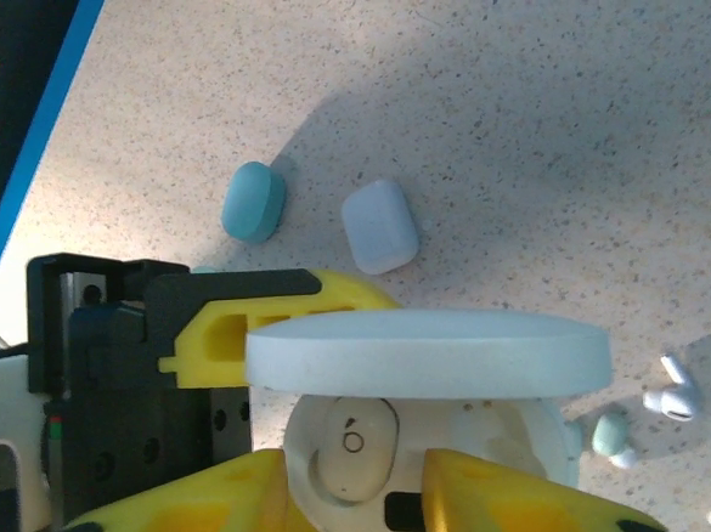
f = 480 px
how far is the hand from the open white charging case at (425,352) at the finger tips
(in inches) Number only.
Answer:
1.7
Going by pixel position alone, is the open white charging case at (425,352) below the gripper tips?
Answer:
no
